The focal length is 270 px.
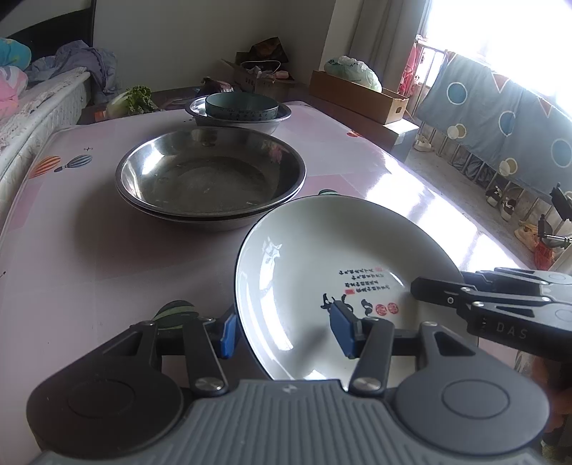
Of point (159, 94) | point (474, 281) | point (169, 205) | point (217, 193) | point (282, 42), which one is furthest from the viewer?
point (282, 42)

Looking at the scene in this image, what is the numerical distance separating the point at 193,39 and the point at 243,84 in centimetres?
51.7

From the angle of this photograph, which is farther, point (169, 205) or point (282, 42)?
point (282, 42)

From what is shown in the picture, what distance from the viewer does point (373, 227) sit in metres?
0.21

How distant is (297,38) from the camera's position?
1394 mm

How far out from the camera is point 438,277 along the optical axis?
0.624 feet

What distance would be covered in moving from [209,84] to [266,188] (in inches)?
18.45

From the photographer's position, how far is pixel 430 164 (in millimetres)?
1945

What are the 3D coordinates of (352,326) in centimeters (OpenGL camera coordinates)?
(2.6, -3.4, -10.5)

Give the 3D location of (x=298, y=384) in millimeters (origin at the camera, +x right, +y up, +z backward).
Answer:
(2, -36, -62)

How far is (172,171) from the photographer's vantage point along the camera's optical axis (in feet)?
0.90

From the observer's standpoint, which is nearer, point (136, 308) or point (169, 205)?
point (136, 308)

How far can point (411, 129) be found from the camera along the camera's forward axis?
1036 mm

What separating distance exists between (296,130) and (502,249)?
418 millimetres

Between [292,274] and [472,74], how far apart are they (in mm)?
2574

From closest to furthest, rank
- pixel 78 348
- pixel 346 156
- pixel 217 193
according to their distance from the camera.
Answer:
pixel 78 348, pixel 217 193, pixel 346 156

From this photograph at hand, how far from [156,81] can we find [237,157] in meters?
1.73

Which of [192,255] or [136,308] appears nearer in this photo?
[136,308]

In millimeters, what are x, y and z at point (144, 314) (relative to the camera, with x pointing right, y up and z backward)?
(-101, -49, -162)

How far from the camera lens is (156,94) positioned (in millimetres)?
711

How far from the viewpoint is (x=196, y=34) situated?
131.6 cm

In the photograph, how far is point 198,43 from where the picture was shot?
4.520 ft

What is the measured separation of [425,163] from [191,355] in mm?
2301
